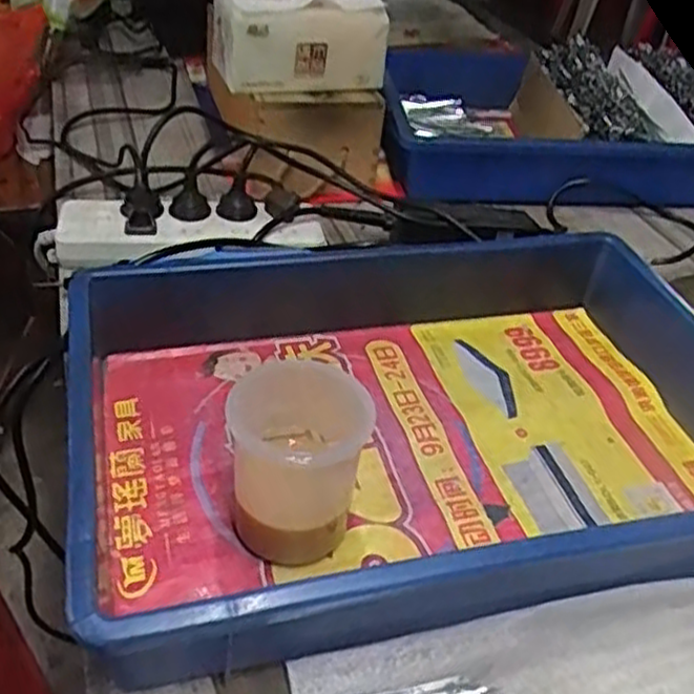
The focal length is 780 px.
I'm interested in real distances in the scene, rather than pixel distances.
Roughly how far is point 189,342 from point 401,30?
736mm

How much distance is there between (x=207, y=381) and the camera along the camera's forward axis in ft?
1.780

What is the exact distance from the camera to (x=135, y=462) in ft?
1.596

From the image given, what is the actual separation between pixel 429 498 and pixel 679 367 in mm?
216

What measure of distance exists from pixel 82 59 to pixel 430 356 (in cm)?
56.9

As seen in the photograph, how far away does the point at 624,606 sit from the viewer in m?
0.442

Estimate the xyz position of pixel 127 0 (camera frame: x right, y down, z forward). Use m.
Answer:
(-0.301, -0.475, 1.062)

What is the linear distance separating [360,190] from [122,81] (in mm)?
310

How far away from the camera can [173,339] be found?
55.8 cm

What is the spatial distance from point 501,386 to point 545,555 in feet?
0.641

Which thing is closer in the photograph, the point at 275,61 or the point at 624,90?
the point at 275,61

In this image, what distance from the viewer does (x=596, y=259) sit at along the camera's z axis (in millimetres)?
616

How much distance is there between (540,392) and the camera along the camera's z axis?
22.35 inches

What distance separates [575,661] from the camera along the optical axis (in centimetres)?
41.7

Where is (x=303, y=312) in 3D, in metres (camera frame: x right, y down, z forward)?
(-0.032, -0.026, 0.580)

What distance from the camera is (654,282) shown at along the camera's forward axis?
57.3 centimetres

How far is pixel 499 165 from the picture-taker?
752mm

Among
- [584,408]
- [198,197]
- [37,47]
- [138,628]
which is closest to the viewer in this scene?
[138,628]

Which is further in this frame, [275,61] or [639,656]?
[275,61]

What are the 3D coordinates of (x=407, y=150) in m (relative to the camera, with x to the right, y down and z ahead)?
(0.057, -0.183, 0.726)

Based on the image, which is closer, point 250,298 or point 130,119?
point 250,298

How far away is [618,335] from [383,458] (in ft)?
0.798

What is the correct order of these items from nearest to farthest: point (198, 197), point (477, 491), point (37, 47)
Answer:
point (477, 491), point (198, 197), point (37, 47)
